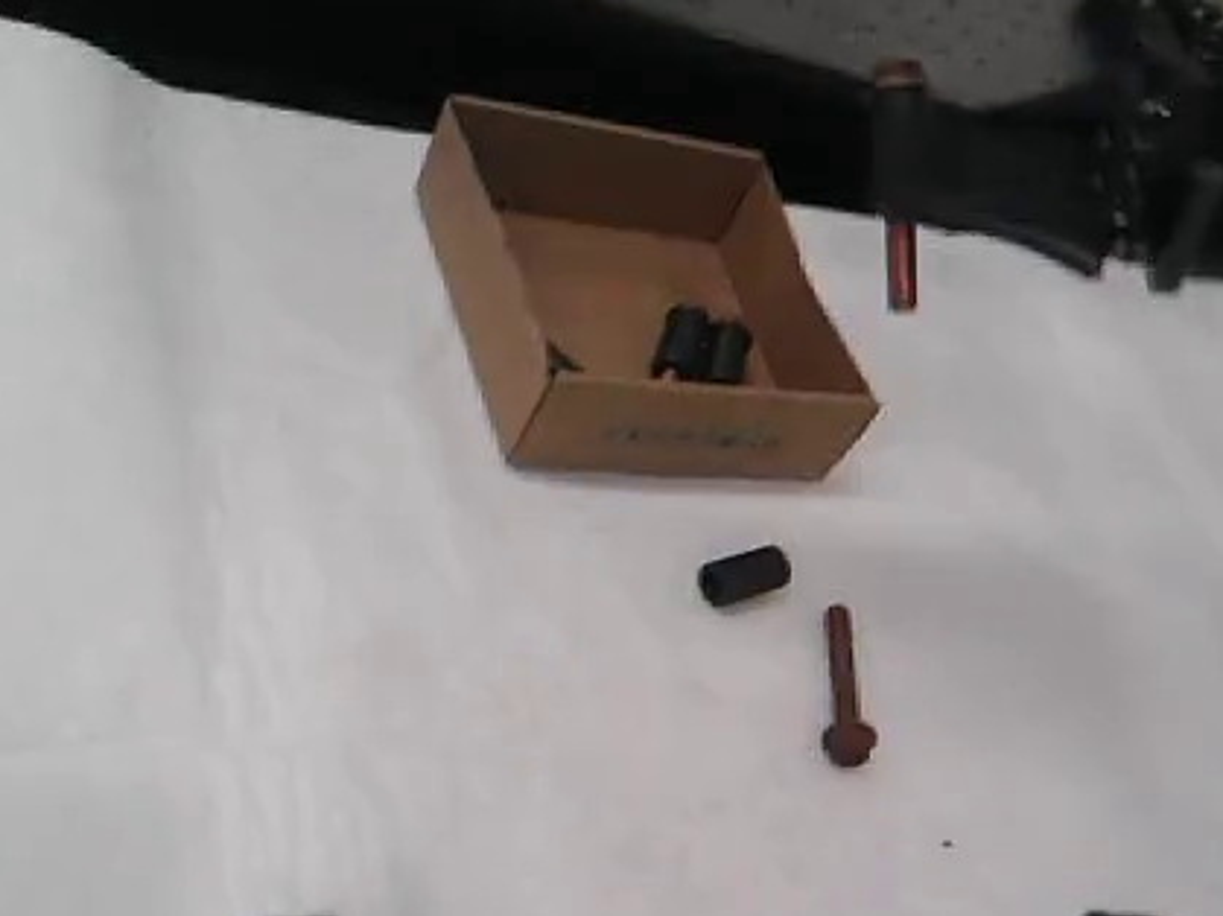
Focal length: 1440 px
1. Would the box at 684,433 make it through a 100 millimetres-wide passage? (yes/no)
no
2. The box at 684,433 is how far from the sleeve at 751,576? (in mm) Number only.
63
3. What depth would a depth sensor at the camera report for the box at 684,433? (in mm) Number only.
567
